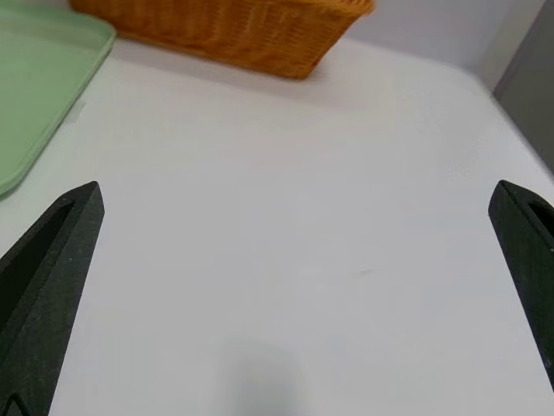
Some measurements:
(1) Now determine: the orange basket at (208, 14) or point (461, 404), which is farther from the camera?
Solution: orange basket at (208, 14)
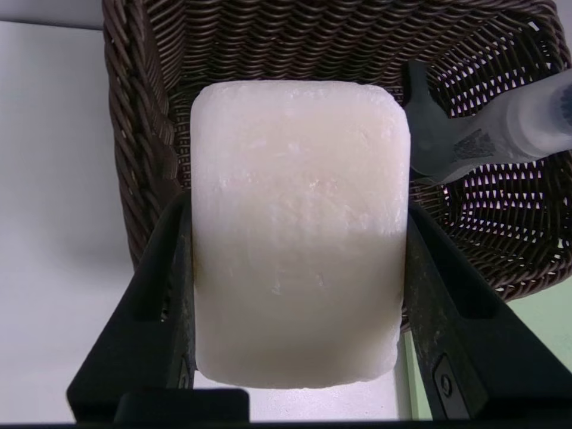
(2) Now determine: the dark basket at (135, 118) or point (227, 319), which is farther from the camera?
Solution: dark basket at (135, 118)
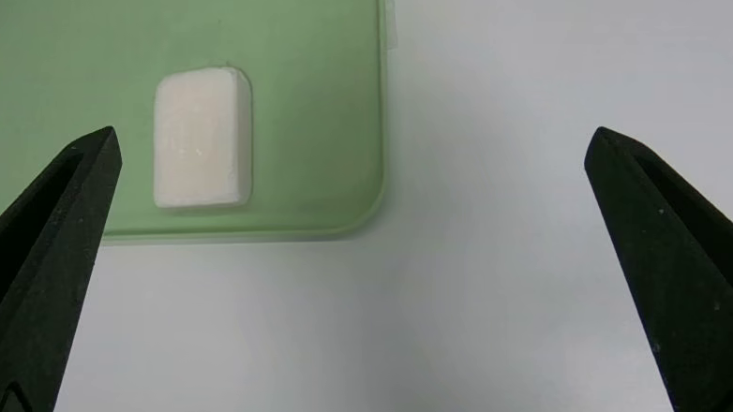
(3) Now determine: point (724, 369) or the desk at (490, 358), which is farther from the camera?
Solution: desk at (490, 358)
